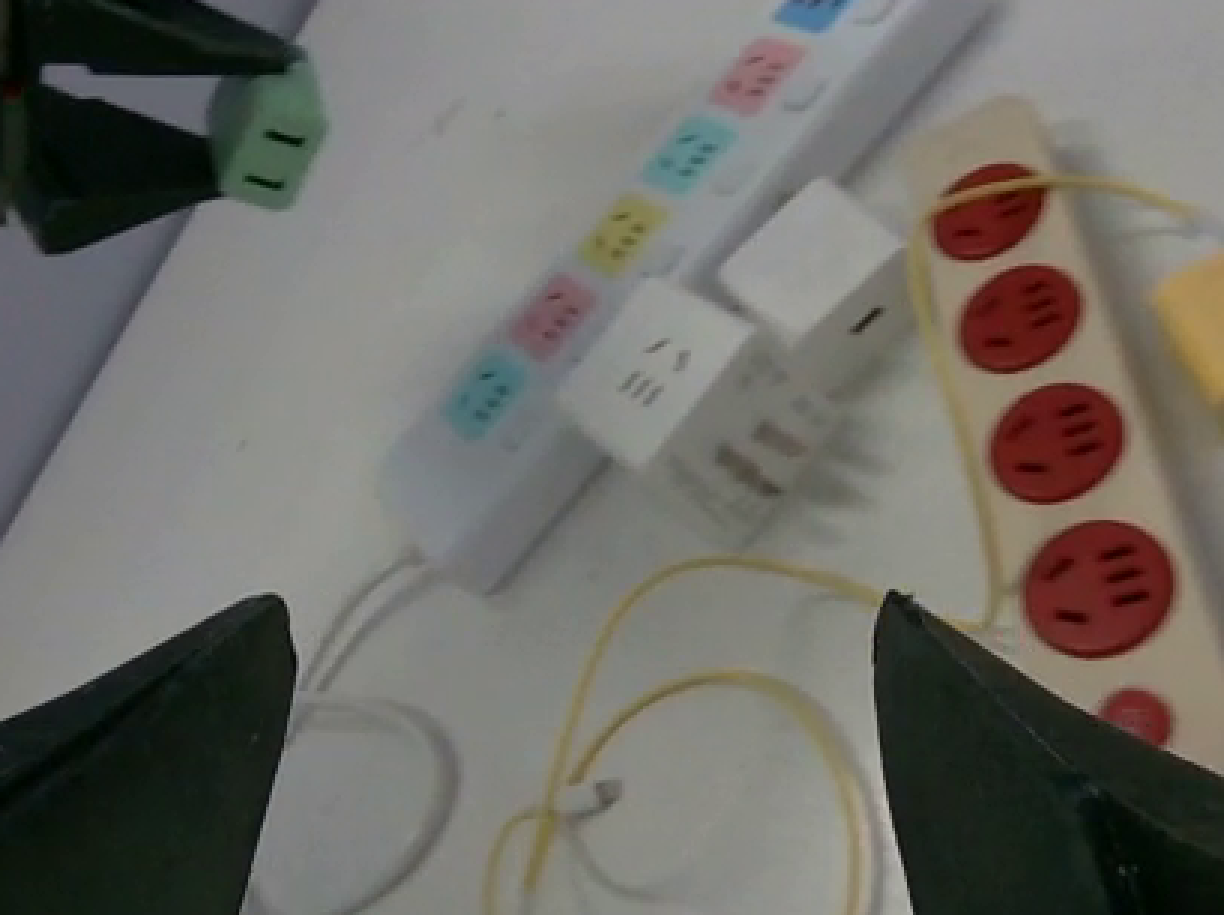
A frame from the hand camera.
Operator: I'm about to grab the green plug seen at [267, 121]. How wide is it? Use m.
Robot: 0.038
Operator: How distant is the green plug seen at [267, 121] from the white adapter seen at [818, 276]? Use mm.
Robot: 186
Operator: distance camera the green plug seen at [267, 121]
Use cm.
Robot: 37.5
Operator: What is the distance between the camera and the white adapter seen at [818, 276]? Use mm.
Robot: 393
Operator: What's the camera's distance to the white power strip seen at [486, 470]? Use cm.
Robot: 44.9
